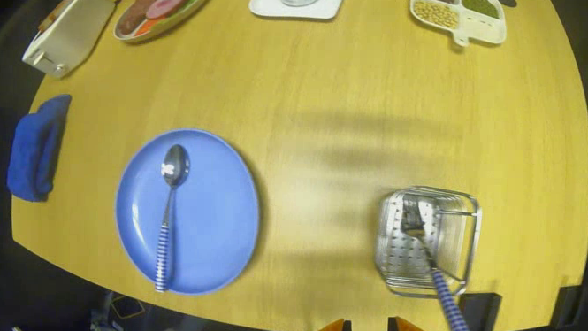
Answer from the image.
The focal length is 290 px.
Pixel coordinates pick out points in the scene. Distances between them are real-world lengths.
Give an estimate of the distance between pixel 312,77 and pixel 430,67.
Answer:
15 cm
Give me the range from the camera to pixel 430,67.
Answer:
33 cm
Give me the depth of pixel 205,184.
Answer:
34 cm
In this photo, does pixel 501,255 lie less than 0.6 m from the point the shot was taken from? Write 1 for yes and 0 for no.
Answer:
1
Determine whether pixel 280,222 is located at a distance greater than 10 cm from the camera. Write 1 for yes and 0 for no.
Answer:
1
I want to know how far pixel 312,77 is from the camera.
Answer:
35 cm
